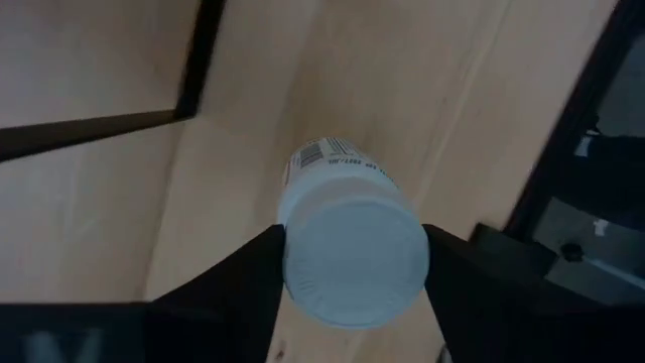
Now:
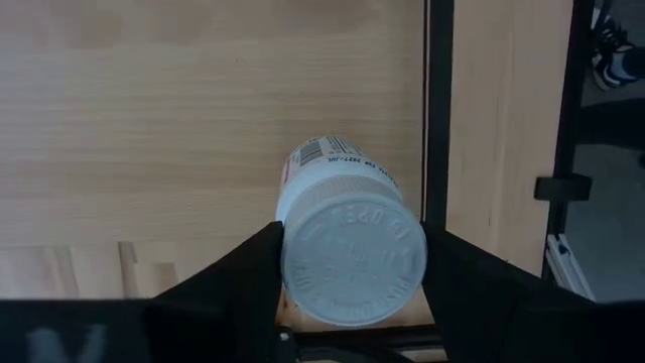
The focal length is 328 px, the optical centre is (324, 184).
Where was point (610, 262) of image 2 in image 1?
hidden
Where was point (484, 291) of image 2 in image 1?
on the gripper
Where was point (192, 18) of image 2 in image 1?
out of view
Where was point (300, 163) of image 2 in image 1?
moved
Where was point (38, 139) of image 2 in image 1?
out of view
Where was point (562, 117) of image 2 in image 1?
[551, 136]
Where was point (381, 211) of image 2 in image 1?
moved
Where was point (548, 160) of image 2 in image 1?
[502, 201]
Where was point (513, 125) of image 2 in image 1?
[470, 116]
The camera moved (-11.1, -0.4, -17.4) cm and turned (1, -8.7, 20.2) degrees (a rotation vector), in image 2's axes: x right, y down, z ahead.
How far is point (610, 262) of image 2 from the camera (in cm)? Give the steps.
In image 1: hidden, so can't triangulate
Depth ≈ 127.7 cm
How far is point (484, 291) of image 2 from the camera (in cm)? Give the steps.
In image 1: it moves with the camera, so can't triangulate
Depth ≈ 7.0 cm
